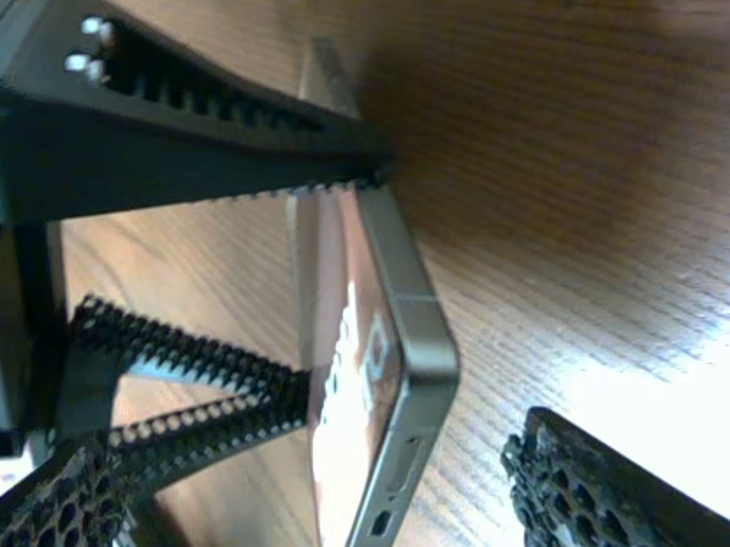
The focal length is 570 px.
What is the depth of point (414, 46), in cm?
19.0
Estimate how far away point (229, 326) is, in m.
0.312
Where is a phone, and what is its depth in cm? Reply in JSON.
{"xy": [379, 354], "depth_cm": 9.0}
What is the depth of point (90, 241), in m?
0.477
